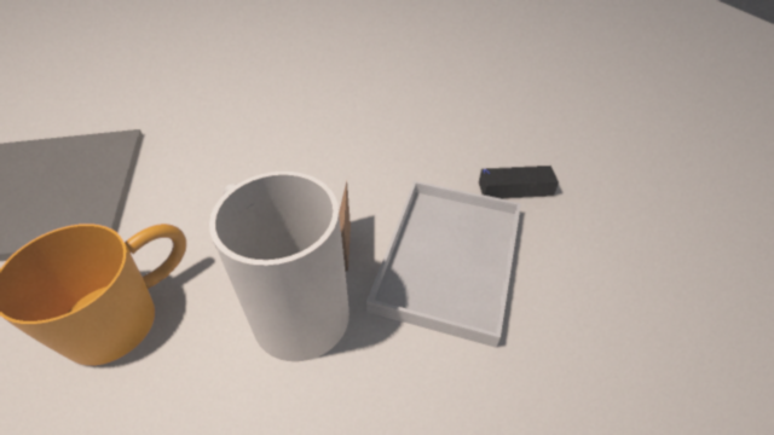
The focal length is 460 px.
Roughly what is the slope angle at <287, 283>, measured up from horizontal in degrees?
90
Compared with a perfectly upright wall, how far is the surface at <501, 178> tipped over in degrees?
88
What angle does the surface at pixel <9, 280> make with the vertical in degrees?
3
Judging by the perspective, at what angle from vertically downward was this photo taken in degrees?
42
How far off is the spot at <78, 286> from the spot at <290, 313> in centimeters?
18.1
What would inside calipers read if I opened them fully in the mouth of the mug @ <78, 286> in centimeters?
7.2
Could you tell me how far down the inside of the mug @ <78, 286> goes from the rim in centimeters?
6.1
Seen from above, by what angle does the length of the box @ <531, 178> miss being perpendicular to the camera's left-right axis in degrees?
85
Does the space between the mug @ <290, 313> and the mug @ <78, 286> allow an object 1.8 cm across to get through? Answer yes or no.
Yes
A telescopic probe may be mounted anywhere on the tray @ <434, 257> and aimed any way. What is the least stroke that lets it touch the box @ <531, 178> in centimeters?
0.9
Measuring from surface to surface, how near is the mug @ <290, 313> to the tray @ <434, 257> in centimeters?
1.3
